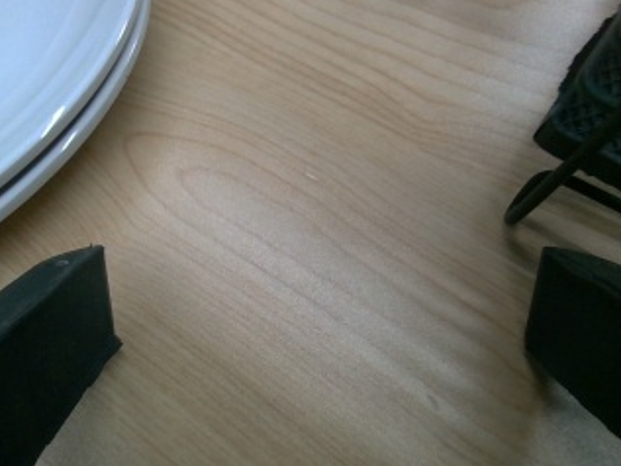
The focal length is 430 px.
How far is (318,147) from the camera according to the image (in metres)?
0.123

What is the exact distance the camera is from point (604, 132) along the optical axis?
0.078 m

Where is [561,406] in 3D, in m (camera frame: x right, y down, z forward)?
(0.053, 0.037, 0.094)

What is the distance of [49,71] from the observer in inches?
4.86

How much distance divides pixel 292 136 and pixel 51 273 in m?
0.077

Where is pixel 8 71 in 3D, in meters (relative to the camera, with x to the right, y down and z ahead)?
(-0.095, -0.051, 0.127)

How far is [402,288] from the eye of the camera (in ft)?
0.342

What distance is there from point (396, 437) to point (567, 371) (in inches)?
1.36

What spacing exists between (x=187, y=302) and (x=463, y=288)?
66mm

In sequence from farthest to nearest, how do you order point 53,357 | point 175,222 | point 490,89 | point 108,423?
1. point 490,89
2. point 175,222
3. point 108,423
4. point 53,357

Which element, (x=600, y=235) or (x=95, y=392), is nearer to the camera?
(x=95, y=392)

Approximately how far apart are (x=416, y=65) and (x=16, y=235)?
0.128 metres

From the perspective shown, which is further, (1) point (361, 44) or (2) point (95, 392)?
(1) point (361, 44)

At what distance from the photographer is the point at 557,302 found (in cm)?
7.9

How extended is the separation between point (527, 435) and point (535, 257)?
0.138ft

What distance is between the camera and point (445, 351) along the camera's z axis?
3.84 inches

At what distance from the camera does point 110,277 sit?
0.102 metres

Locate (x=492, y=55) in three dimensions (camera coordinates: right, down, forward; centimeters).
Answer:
(6.0, -5.8, 14.3)

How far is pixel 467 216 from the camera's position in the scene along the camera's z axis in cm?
11.4

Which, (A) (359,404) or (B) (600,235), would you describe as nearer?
(A) (359,404)

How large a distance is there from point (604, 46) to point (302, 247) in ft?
0.236

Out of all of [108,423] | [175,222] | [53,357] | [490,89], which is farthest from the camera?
[490,89]

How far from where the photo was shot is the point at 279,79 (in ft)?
0.443
